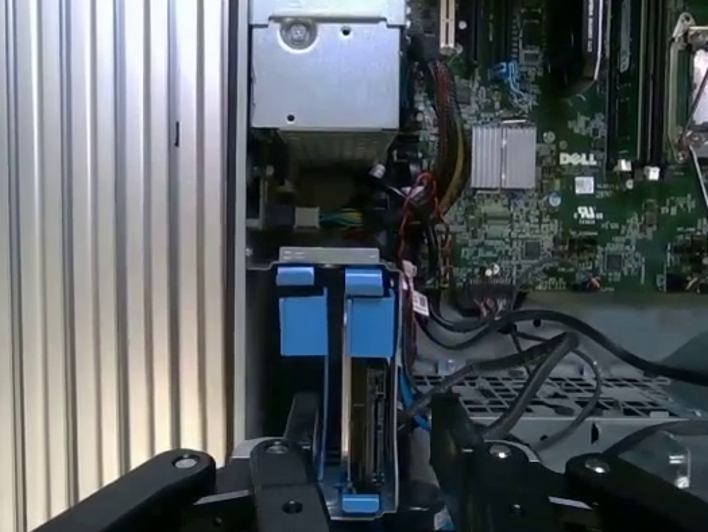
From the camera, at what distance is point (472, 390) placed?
0.348 metres

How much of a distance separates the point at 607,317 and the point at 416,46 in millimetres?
239

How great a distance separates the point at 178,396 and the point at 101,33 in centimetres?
27.1

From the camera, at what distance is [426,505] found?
25.2 centimetres

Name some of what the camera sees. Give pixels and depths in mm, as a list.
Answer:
- power-supply box [322, 70]: 222 mm
- disk [367, 430]: 248 mm
- motherboard [577, 192]: 376 mm

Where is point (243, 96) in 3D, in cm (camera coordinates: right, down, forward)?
(-4.6, -7.0, 21.6)

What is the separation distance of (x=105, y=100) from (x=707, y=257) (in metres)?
0.444

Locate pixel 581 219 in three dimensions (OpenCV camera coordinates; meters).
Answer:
(0.159, -0.033, 0.379)

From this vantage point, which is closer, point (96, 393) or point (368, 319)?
point (368, 319)

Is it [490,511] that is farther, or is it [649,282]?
[649,282]

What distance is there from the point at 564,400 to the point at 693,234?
0.161m

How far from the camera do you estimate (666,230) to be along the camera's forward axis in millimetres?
383

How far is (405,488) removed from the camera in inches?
10.35

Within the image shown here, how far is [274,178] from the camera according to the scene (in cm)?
25.9

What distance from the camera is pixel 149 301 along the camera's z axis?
38.8cm

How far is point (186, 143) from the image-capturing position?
1.257ft

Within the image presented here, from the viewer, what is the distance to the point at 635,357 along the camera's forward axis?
1.208ft
